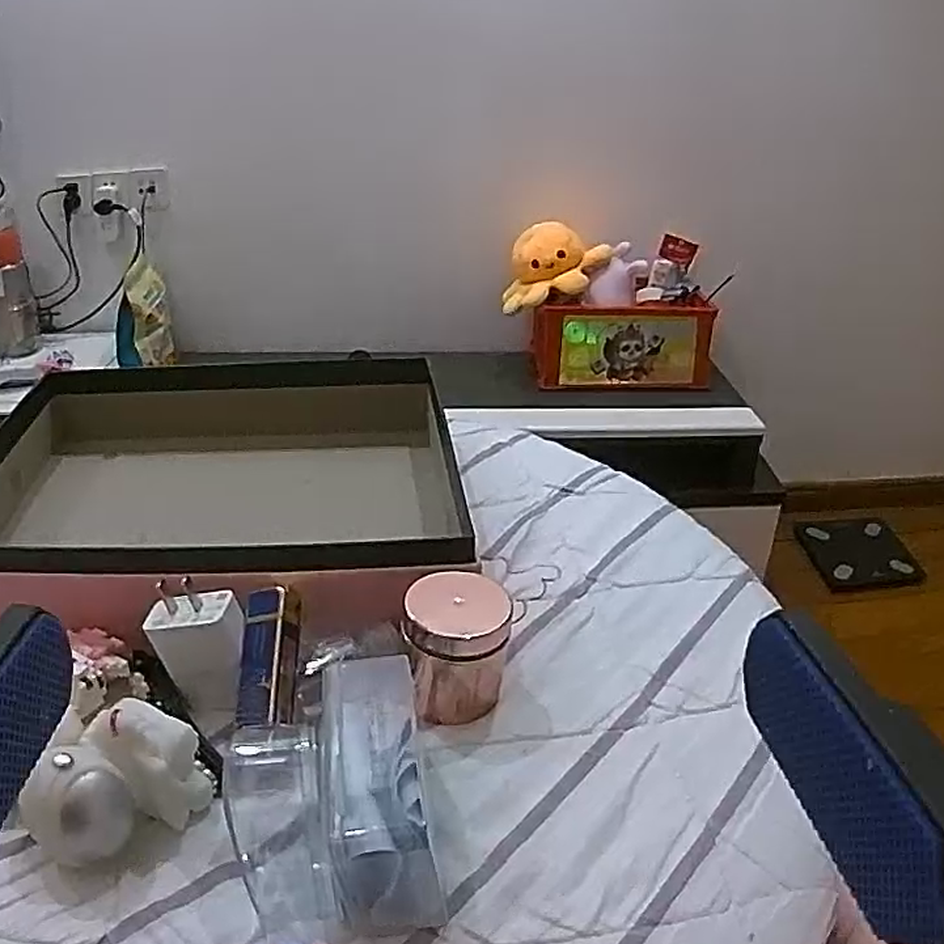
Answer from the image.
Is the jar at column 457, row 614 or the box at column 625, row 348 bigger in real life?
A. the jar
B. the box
B
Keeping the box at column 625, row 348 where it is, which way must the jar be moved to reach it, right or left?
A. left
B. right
B
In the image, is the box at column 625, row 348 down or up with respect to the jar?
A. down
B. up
B
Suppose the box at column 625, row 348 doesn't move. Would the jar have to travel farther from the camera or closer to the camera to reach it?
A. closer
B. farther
B
